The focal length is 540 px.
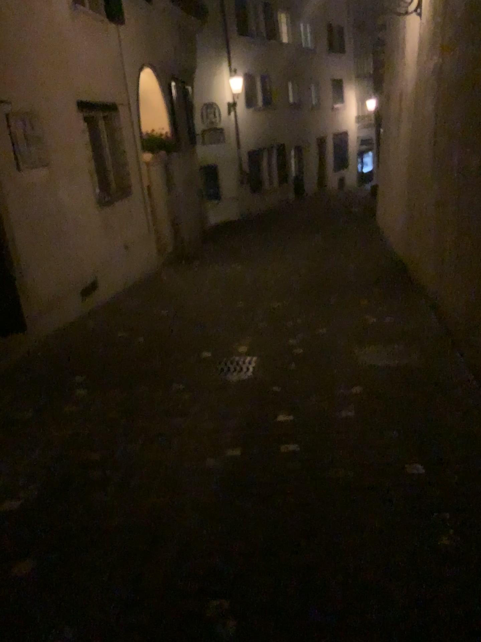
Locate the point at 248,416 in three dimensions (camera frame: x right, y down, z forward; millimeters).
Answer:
(58, 683, 3586)

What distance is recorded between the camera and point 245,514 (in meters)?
2.49

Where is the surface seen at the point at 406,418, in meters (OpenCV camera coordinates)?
(1.02, 0.64, 3.28)

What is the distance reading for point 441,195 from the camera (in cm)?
478

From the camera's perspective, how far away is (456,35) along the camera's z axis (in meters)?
4.28

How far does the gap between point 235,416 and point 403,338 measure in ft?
6.72

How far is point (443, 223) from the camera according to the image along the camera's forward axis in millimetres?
4758

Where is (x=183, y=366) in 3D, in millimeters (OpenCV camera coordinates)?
(-490, 452, 4656)

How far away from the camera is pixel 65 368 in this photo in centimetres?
476

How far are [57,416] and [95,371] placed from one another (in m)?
0.91

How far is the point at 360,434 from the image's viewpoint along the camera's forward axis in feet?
10.3

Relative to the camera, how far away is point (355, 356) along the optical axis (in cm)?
456

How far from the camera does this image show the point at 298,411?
11.8 feet

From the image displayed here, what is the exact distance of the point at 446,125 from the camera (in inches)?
179
